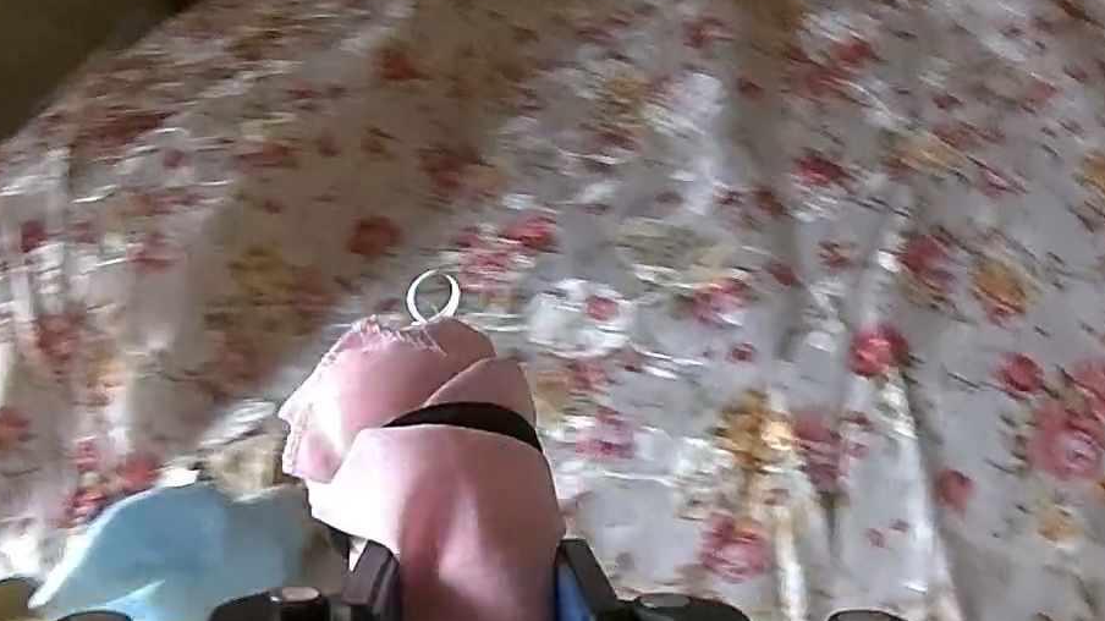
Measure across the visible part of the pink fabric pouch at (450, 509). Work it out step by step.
Real size: about 2.9 cm
Edges: (352, 535), (553, 483)
Size in pixels = sqrt((553 - 352)^2 + (535 - 483)^2) = 208 px
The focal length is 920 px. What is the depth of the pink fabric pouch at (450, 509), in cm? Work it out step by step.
Depth = focal length * real size / size in pixels = 920 * 2.9 / 208 = 12.8 cm
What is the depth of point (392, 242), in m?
0.433
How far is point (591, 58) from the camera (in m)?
0.481
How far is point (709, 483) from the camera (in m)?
0.283
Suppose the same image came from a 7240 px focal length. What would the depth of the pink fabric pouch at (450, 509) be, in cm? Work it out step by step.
Depth = focal length * real size / size in pixels = 7240 * 2.9 / 208 = 100.9 cm
